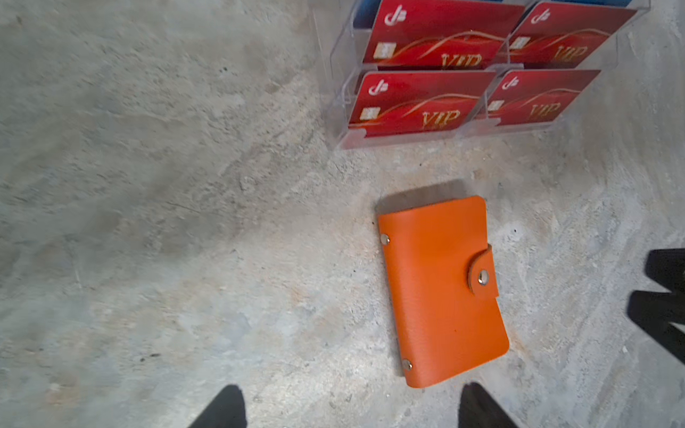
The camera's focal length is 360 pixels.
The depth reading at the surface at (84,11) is 6.9 inches.
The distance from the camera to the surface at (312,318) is 8.5 inches.
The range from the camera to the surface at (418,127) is 8.9 inches.
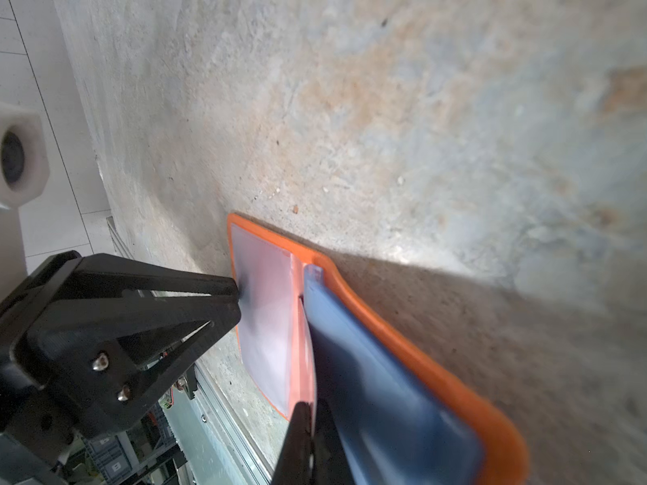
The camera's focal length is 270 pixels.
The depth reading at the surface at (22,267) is 4.9 inches.
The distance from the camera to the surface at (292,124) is 4.0 inches.
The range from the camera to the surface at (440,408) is 2.9 inches.
